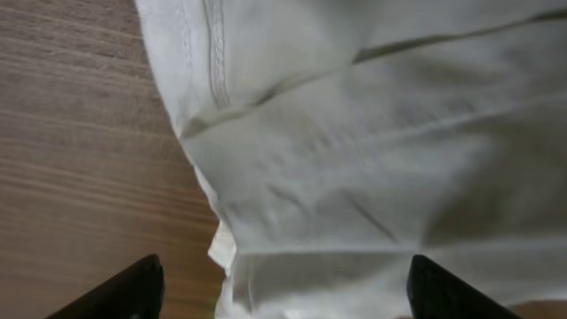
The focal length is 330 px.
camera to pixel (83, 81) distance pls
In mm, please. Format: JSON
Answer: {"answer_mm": 100}
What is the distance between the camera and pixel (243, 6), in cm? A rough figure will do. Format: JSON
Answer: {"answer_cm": 8}
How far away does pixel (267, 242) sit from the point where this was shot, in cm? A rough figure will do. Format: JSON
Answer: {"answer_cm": 14}
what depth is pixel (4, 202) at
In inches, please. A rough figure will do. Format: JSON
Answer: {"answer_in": 6}
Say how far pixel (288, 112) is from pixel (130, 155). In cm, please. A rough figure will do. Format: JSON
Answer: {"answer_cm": 6}
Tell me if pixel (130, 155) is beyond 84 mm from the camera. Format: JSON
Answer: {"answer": true}
